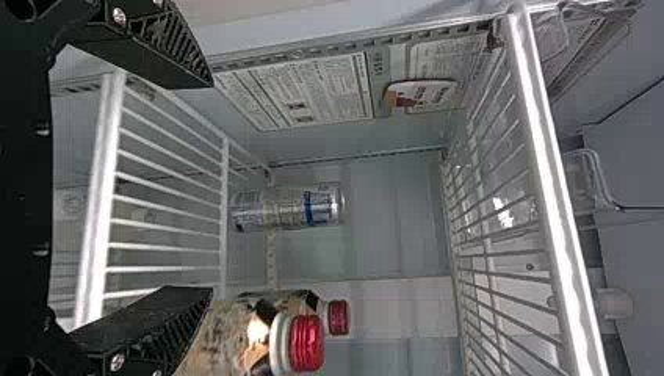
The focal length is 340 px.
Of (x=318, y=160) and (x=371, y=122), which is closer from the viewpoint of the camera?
(x=371, y=122)

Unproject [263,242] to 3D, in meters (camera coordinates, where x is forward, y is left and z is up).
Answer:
(0.538, 0.116, -0.088)

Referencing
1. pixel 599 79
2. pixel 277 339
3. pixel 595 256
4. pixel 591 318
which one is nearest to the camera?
pixel 591 318

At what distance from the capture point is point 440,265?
0.512 m

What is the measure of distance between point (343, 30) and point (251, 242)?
355mm

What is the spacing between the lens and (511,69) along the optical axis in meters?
0.202

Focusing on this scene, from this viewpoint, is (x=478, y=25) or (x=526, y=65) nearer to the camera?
(x=526, y=65)

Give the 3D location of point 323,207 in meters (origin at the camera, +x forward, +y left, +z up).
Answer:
(0.379, 0.015, -0.023)

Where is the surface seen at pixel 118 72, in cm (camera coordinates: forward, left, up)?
(25.0, 16.2, 8.4)

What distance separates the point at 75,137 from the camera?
1.326 ft

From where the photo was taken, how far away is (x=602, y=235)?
1.482ft

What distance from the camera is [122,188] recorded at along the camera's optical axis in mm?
604

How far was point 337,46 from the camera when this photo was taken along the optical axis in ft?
0.872

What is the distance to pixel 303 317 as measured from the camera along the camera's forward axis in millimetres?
247

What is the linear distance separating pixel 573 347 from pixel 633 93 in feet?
1.142

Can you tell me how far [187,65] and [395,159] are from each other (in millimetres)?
435

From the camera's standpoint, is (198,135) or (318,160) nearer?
(198,135)

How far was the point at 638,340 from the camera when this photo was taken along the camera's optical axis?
0.402 meters

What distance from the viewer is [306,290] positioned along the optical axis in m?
0.389

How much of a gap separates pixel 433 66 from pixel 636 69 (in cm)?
20.3

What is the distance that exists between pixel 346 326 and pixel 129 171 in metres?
0.435

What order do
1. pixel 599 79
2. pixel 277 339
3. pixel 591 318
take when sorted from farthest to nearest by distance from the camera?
pixel 599 79 → pixel 277 339 → pixel 591 318

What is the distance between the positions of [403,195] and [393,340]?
0.219 metres
